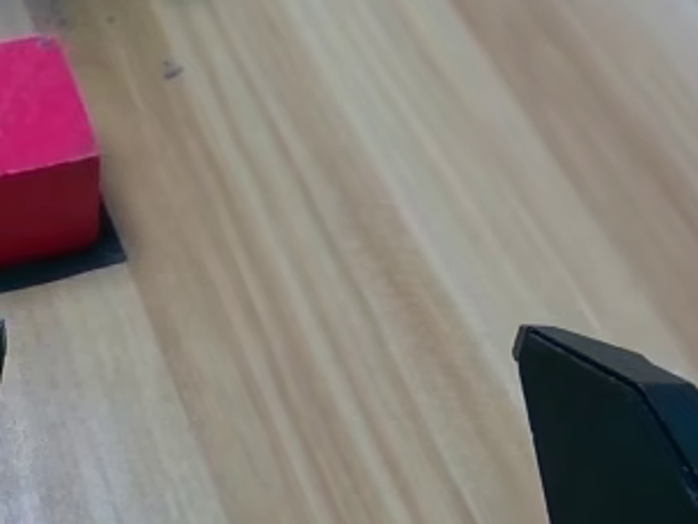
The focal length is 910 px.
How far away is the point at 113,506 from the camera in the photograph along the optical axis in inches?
7.96

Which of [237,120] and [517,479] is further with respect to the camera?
[237,120]

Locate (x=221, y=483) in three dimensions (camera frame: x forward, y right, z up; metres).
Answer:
(0.213, -0.030, -0.053)

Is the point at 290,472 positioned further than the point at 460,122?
No

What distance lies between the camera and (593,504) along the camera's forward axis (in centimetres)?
11.0

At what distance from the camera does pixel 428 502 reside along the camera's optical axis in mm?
224

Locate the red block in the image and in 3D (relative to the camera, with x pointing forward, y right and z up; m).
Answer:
(8, 150), at (0.199, -0.078, 0.026)

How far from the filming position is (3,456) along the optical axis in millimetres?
201

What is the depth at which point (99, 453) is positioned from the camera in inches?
8.19

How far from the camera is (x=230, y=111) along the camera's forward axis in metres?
0.272

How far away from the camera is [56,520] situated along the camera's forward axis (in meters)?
0.197

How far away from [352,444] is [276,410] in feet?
0.067

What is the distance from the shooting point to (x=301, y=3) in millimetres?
303

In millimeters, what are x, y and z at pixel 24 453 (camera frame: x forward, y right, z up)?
(203, -76, -45)

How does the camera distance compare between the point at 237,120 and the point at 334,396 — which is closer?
the point at 334,396

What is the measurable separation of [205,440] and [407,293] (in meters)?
0.072

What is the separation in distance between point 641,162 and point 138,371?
17.3 cm
